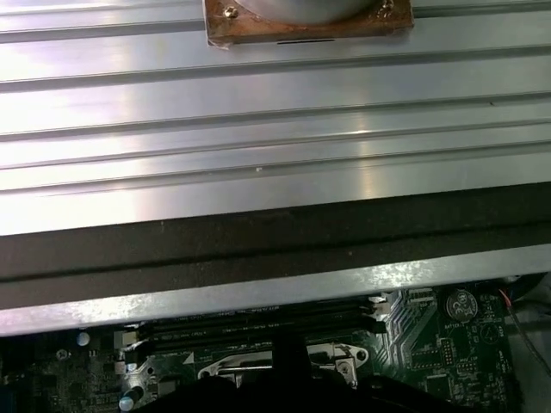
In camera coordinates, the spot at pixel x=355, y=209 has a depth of 6.7 centimetres.
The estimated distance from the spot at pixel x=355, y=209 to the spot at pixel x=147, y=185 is 21.7 centimetres.
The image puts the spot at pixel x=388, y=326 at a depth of 21.1 centimetres.
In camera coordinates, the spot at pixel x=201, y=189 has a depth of 25.5 centimetres.
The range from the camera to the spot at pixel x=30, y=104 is 24.4 centimetres.
